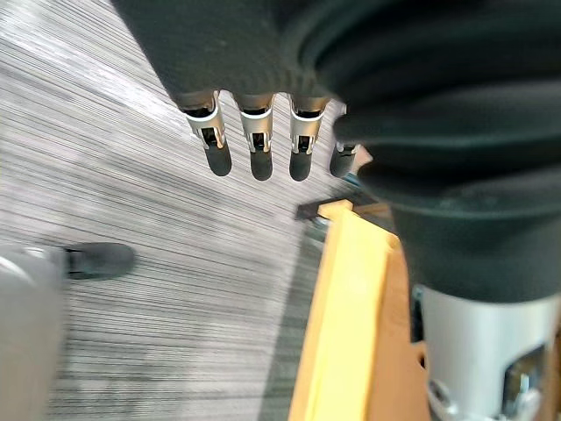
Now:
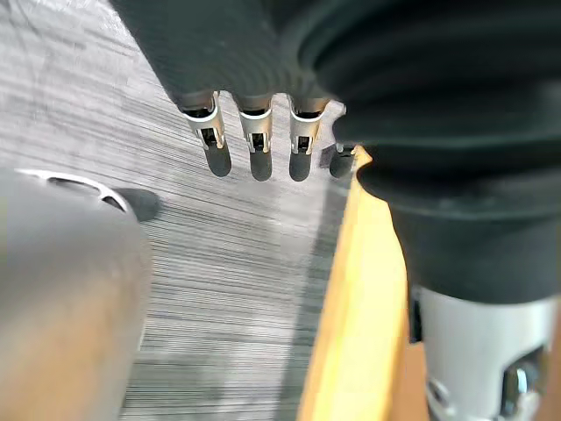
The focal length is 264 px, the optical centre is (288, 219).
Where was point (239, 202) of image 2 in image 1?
[218, 254]
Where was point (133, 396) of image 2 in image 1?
out of view
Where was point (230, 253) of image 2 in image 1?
[206, 308]
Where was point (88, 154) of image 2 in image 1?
[61, 207]
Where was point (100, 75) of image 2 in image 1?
[82, 126]
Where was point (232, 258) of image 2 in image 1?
[207, 312]
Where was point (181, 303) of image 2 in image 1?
[150, 364]
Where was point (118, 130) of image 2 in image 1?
[97, 182]
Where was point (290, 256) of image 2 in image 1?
[265, 308]
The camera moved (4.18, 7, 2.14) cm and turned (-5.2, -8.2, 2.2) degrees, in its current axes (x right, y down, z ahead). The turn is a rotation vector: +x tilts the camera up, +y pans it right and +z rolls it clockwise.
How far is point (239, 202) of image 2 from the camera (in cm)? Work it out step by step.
In image 1: (218, 254)
Lens distortion: small
Without the rotation = (218, 254) rotated by (5.2, 8.2, -2.2) degrees = (259, 231)
Parallax in y = 231 - 202 = 29 px
Pixels from centre = 231 - 219 = 12 px
Depth = (focal length · move down - pixels from centre · move ahead) / parallax = (264 · 7 - 12 · 2.14) / 29 = (1848 - 25.68) / 29 = 1822.32 / 29 = 62.8 cm
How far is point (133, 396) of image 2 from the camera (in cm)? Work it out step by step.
In image 1: out of view, so can't triangulate
Depth ≈ 53.3 cm
